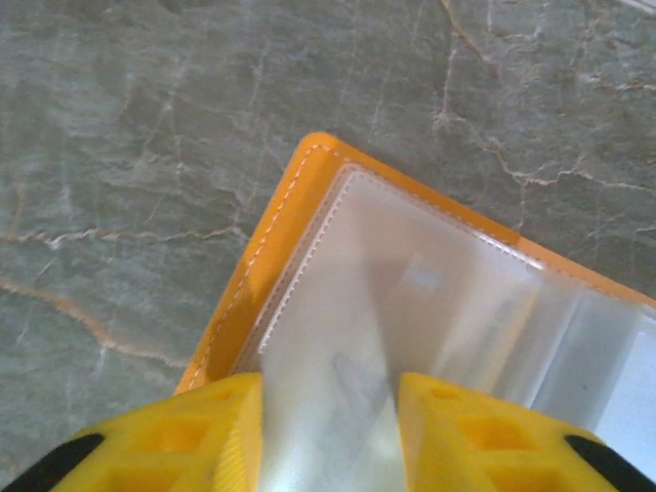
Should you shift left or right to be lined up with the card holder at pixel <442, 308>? right
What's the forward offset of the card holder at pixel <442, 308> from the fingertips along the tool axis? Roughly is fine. ~1 cm
